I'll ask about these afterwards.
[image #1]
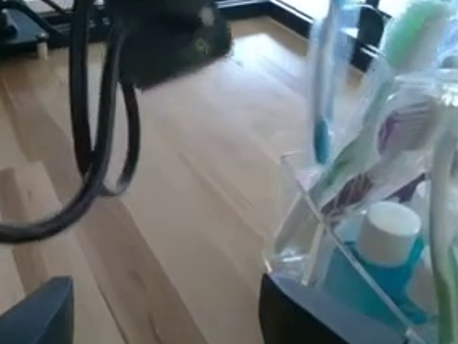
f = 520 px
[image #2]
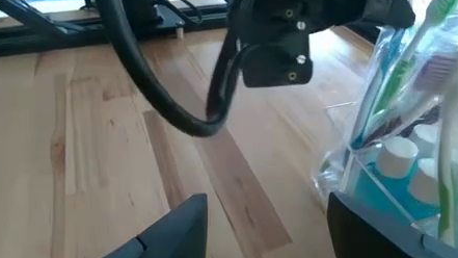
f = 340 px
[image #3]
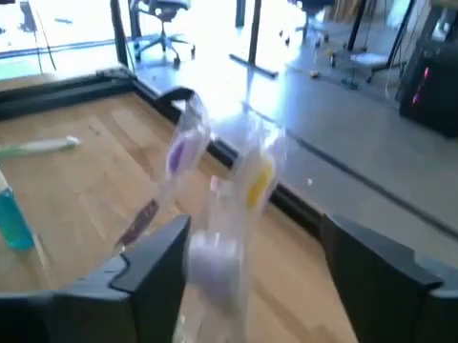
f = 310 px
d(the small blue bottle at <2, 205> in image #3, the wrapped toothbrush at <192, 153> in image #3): 8.1in
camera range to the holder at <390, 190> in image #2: 8.9in
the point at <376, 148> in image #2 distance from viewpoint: 9.3in
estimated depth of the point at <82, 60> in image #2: 20.5in
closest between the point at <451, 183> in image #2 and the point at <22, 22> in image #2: The point at <451, 183> in image #2
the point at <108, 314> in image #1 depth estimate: 11.6in
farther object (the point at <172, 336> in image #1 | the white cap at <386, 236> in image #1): The point at <172, 336> in image #1
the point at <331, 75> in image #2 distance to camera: 19.4in
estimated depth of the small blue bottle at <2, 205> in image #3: 10.8in
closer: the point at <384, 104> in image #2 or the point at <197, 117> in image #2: The point at <384, 104> in image #2
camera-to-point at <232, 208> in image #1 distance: 15.4in
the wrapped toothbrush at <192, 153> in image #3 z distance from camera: 7.1in
